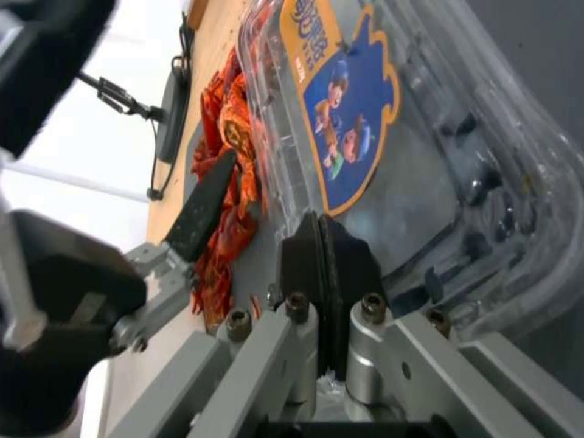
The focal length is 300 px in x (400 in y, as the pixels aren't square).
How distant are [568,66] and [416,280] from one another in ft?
0.230

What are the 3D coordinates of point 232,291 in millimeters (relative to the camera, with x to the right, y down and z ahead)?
(-56, 46, 268)

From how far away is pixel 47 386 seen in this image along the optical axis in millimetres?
121

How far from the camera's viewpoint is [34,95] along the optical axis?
85 mm

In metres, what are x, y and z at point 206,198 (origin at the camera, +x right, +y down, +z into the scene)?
(-0.055, -0.012, 0.188)

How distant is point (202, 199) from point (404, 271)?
0.124 metres

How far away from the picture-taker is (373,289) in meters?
0.100

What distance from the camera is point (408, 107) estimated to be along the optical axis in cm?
12.9

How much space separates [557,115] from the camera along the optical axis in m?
0.090

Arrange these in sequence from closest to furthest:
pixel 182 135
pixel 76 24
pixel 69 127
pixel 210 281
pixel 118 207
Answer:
pixel 76 24 → pixel 210 281 → pixel 182 135 → pixel 69 127 → pixel 118 207

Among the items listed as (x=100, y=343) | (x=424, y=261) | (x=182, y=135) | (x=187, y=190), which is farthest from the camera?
(x=182, y=135)

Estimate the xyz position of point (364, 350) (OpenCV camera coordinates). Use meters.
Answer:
(0.021, 0.028, 0.088)

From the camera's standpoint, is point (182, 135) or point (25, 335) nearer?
point (25, 335)

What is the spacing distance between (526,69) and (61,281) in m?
0.182

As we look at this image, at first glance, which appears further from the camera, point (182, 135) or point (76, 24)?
point (182, 135)

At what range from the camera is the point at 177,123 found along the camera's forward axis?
533 mm

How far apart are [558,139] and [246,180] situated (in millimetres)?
191

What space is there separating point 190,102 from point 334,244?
0.483m

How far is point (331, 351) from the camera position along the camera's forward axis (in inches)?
3.97

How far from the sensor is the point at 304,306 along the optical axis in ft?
0.297

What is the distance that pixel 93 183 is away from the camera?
101.5cm

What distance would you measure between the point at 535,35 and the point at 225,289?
236mm
